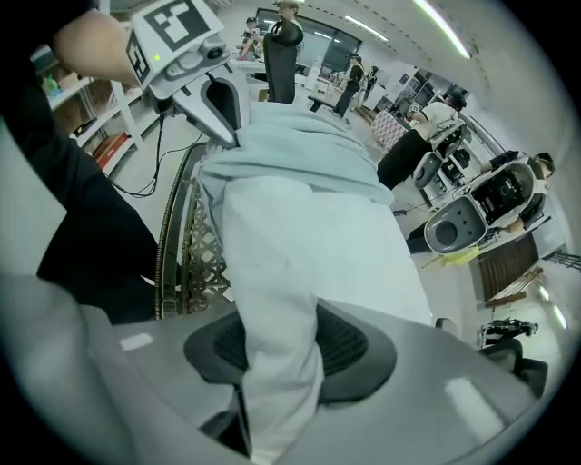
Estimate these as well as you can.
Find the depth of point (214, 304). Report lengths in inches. roughly 8.5in
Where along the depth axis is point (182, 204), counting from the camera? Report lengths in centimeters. roughly 27.0cm
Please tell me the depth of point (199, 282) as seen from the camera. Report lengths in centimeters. roughly 22.4cm
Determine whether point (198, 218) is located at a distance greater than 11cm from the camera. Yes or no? yes
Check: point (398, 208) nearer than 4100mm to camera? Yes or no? yes
